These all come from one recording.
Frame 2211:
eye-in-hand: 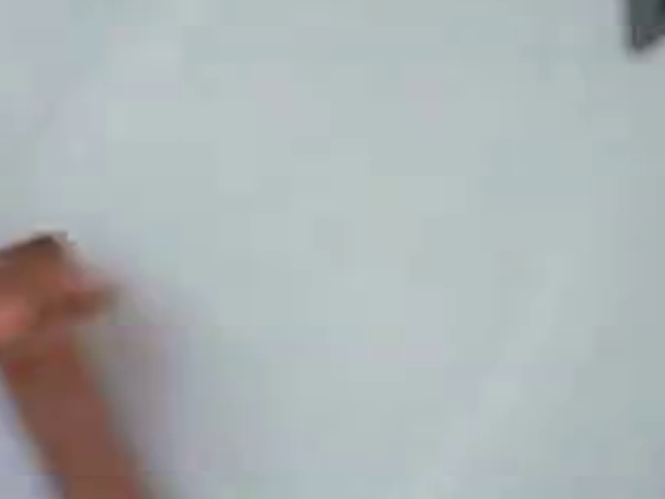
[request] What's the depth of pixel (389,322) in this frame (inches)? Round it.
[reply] 10 inches.
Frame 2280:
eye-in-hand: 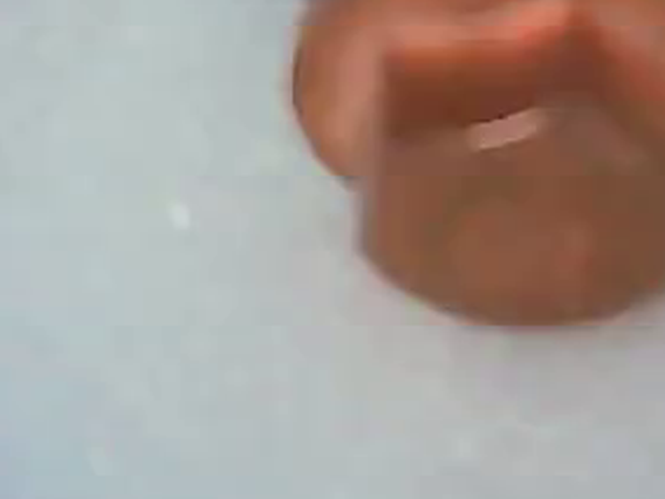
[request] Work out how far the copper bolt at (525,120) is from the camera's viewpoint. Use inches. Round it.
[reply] 3 inches.
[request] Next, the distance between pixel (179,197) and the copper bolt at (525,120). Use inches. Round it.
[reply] 2 inches.
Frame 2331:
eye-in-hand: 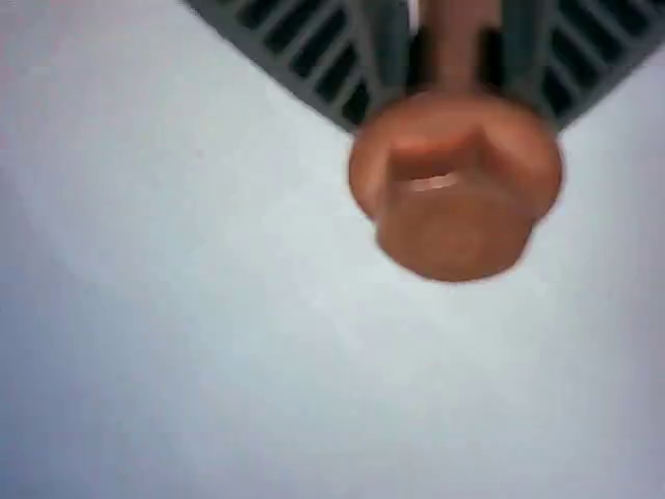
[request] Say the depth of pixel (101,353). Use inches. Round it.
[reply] 9 inches.
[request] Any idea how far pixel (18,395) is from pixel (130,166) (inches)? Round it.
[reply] 5 inches.
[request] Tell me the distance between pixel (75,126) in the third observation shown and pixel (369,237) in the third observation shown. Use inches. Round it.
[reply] 5 inches.
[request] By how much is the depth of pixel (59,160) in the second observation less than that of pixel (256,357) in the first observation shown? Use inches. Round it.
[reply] 5 inches.
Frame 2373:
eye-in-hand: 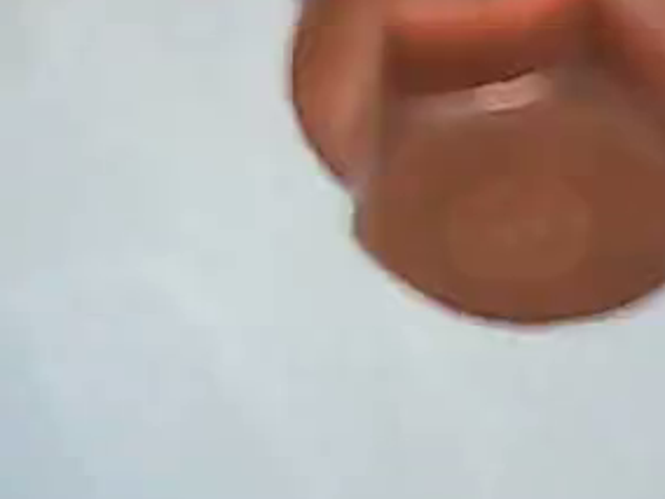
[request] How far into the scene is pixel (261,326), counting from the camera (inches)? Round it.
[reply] 9 inches.
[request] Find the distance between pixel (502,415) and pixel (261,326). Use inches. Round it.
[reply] 2 inches.
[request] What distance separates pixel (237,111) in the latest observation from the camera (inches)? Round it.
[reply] 9 inches.
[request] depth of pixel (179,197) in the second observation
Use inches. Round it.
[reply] 4 inches.
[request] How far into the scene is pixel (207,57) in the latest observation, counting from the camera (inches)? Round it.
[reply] 9 inches.
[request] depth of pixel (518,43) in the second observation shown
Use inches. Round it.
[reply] 3 inches.
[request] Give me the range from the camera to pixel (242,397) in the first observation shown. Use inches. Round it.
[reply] 9 inches.
